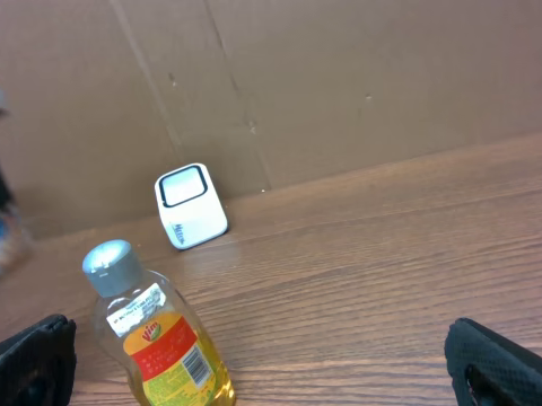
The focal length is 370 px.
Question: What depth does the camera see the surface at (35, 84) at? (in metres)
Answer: About 0.646 metres

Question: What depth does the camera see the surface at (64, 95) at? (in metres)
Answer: About 0.646 metres

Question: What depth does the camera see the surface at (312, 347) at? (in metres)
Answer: About 0.319 metres

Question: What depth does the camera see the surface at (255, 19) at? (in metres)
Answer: About 0.532 metres

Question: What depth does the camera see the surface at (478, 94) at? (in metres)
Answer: About 0.528 metres

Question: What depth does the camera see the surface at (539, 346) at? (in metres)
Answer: About 0.257 metres

